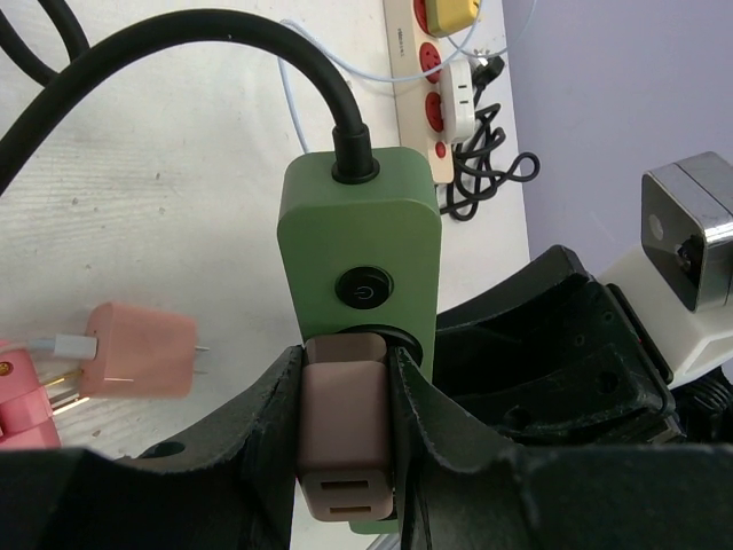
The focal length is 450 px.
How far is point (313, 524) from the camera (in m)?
0.32
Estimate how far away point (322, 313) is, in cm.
14.0
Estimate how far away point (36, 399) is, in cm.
18.3
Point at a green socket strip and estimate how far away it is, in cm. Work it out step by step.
Position in the image: (361, 264)
Edges: (281, 256), (439, 264)
Size in the image = √((439 - 281)² + (264 - 256)²) = 158 px
Physical size ≈ 4.5 cm
Distance from the camera = focal length × physical size / size in the image = 450 × 4.5 / 158 = 12.8 cm
